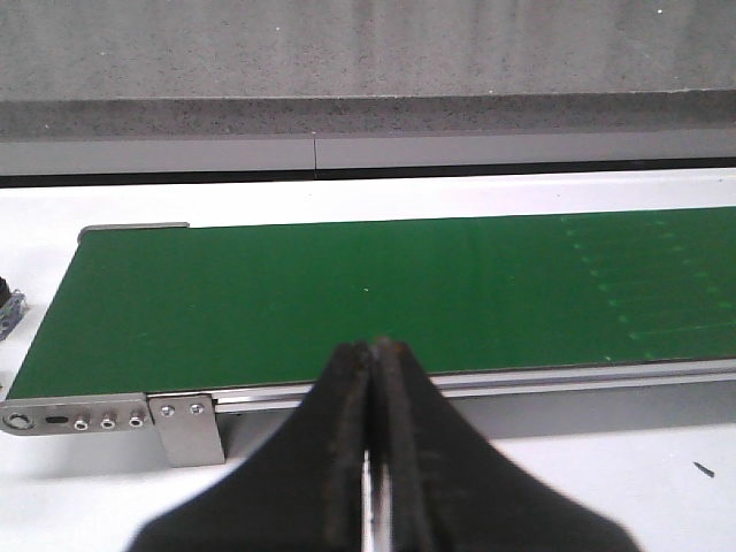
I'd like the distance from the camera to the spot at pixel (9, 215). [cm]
54.3 cm
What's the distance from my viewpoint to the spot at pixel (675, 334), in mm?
354 mm
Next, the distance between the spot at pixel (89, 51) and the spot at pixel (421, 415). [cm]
65.4 cm
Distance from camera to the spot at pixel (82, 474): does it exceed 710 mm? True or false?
false
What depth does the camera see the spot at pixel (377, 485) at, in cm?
9.6 cm
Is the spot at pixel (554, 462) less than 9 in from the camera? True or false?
false
